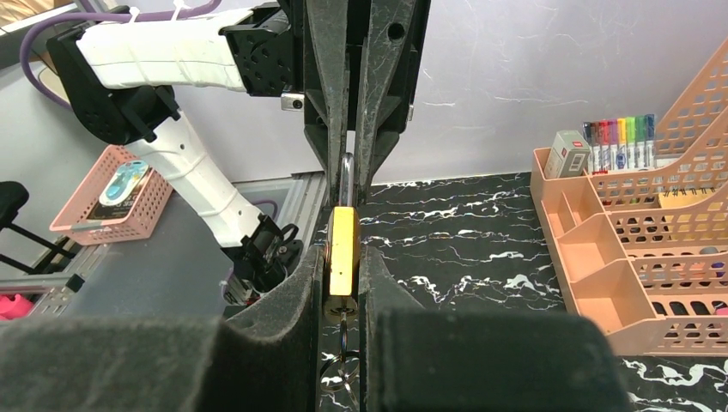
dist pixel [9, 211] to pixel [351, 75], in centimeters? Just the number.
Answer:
192.6
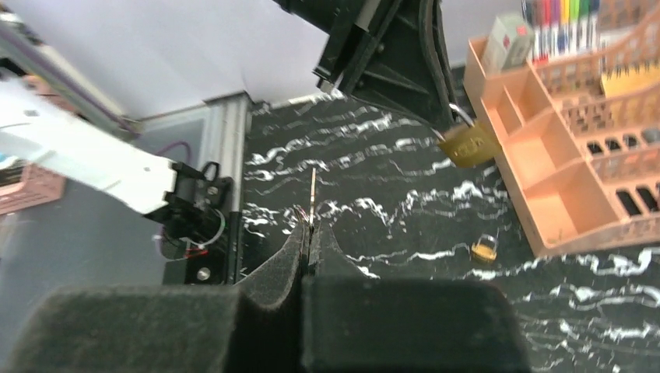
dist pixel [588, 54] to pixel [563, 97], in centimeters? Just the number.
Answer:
8.1
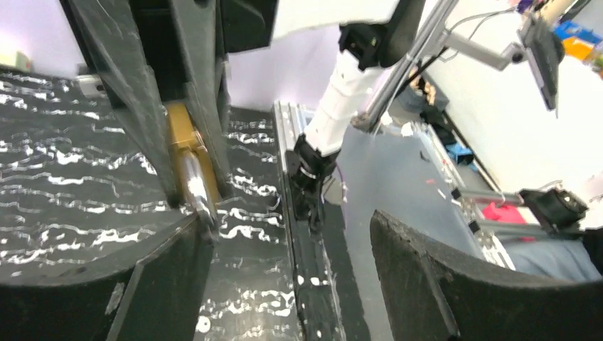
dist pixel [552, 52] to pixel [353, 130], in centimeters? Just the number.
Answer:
48.0
